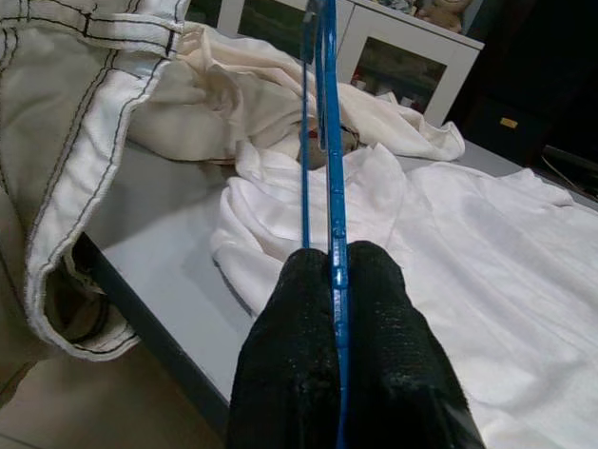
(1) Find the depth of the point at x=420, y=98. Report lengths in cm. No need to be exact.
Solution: 119 cm
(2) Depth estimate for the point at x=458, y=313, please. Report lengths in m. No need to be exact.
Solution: 0.20 m
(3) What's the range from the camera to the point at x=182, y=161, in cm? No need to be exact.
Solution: 26 cm
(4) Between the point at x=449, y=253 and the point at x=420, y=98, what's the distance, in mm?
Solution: 1065 mm
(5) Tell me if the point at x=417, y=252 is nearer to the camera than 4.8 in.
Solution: Nope
